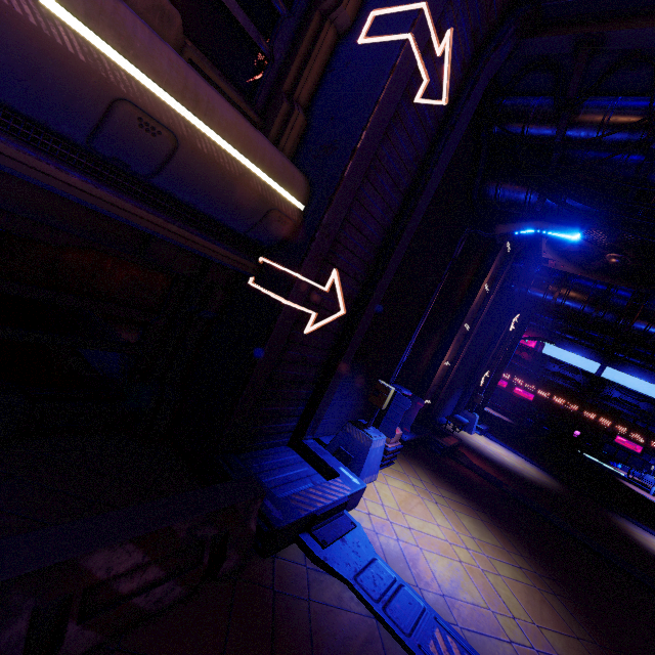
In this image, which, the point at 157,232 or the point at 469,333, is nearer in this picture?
the point at 157,232

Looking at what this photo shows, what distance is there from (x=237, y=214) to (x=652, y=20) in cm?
700

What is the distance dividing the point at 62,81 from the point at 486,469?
14.7m

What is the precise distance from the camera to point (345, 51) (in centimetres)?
487

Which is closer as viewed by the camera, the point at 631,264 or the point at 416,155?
the point at 416,155

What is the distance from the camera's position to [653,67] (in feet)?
18.4

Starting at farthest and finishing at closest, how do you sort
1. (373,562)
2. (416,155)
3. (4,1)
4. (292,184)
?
(416,155) > (373,562) > (292,184) > (4,1)

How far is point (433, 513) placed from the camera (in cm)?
715

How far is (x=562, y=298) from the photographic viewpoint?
14.1 metres

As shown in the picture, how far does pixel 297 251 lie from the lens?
4645mm

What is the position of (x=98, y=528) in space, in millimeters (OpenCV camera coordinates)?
(-1747, 1536, 2502)

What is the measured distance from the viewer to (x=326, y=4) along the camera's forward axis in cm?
457

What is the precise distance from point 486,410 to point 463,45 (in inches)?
1291

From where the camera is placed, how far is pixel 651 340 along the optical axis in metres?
12.7

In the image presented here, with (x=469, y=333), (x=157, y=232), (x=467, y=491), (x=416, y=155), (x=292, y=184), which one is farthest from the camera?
(x=469, y=333)

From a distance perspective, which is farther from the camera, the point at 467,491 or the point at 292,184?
the point at 467,491

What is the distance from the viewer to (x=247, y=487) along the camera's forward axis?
3734mm

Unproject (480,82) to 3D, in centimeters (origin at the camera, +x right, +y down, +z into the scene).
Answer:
(281, -450, 601)

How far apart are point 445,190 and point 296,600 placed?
314 inches

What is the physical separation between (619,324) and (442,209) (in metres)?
10.7

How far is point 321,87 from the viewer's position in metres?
5.00

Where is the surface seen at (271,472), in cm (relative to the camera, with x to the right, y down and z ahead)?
(-93, 242, 547)

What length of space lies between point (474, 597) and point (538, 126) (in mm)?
8799
